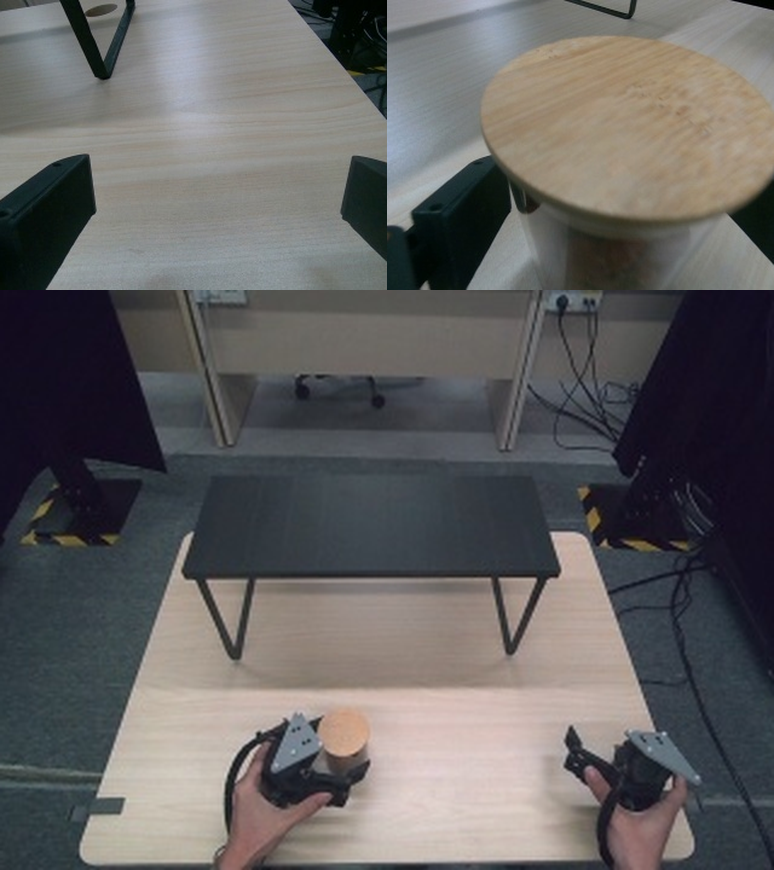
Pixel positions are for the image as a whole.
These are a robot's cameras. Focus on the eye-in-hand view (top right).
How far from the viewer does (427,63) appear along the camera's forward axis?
1.127 feet

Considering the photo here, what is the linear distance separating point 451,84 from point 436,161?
123mm

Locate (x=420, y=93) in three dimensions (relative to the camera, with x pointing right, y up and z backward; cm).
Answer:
(-17.4, 5.6, -29.6)

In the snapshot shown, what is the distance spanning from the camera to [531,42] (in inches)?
15.41

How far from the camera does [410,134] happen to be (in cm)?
24.8

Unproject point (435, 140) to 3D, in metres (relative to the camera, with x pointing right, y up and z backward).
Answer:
(-0.130, 0.004, -0.242)

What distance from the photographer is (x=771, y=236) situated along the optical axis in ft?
0.24

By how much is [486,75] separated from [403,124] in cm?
10.8

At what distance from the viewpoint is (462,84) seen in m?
0.31

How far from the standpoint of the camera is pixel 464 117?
26.6 cm

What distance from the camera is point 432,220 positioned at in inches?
2.53

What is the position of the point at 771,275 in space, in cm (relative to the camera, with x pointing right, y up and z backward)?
(10.9, -7.5, -14.3)

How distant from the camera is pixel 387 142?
0.24 metres

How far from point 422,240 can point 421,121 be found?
0.762 ft

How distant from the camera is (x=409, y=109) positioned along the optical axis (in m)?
0.28

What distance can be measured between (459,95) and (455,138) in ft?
0.24
